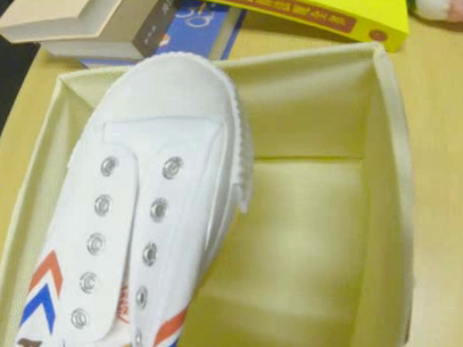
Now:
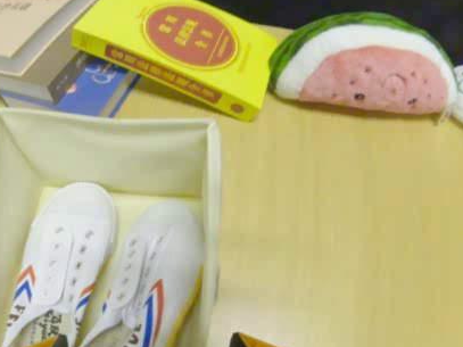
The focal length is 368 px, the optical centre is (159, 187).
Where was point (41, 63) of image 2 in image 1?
[118, 17]
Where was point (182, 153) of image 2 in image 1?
[338, 94]
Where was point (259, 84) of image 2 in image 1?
[397, 4]
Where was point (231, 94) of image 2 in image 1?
[367, 19]
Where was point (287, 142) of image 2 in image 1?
[445, 77]
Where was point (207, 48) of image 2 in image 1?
out of view
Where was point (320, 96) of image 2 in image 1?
out of view
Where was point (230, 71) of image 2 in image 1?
out of view
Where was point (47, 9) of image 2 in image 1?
out of view
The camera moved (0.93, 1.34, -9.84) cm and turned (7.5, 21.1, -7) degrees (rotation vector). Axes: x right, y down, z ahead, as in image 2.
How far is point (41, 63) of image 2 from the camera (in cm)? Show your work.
Same point in image 1: (118, 17)
Lens distortion: too large to triangulate
Estimated depth ≈ 42.8 cm
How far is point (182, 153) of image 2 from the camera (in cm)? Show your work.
Same point in image 1: (338, 94)
Lens distortion: too large to triangulate
Estimated depth ≈ 30.9 cm
